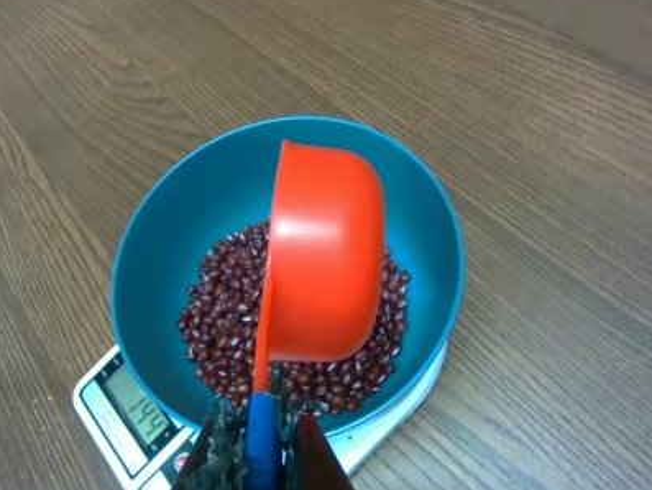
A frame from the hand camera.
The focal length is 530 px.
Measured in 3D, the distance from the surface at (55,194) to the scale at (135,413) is 21 cm.
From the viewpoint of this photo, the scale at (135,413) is 31 cm away.
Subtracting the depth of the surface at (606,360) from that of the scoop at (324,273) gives -18 cm.
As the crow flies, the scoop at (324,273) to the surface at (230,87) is 36 cm.
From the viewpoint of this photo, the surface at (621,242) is 34 cm away.
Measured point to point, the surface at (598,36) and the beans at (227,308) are 33 cm apart.
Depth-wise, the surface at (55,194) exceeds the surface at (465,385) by 11 cm.
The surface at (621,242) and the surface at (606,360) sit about 8 cm from each other.
